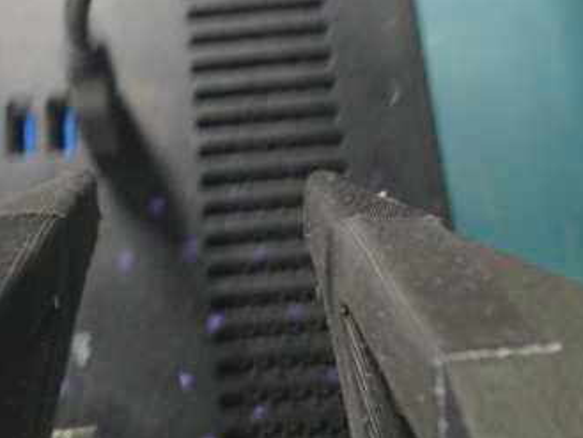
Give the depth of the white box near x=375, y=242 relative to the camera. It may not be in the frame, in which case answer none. none
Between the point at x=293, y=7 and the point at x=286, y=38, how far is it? 7 mm or so.
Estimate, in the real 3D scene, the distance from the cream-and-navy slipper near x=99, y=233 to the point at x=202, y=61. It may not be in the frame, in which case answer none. none
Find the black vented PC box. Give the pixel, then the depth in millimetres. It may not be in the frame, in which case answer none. x=261, y=4, 241 mm
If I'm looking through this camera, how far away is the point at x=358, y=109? 234 mm.
